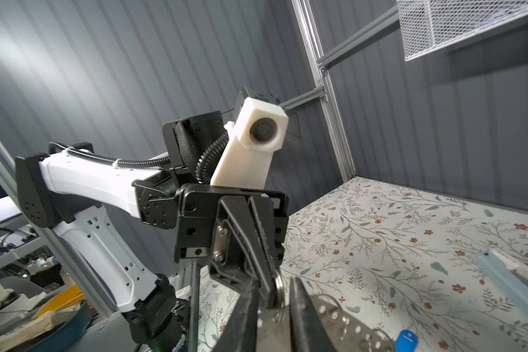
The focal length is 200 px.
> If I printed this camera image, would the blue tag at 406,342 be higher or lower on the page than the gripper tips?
lower
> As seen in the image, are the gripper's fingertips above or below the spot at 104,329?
above
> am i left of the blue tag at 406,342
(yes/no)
yes
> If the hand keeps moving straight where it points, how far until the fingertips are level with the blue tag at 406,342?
96 millimeters
